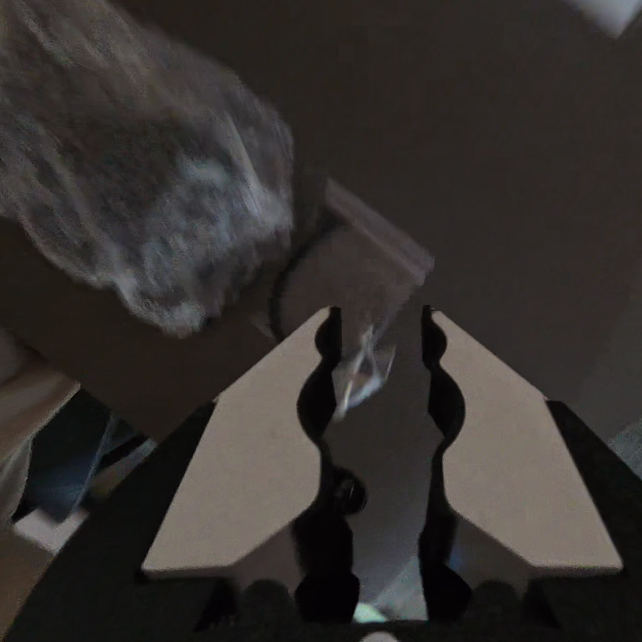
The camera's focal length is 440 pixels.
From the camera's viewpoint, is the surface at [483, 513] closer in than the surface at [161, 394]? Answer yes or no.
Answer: Yes.
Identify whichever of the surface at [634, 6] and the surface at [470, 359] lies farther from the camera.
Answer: The surface at [634, 6].
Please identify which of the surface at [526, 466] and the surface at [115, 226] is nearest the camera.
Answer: The surface at [526, 466].
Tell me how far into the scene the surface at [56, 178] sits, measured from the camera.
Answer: About 17.0 centimeters.
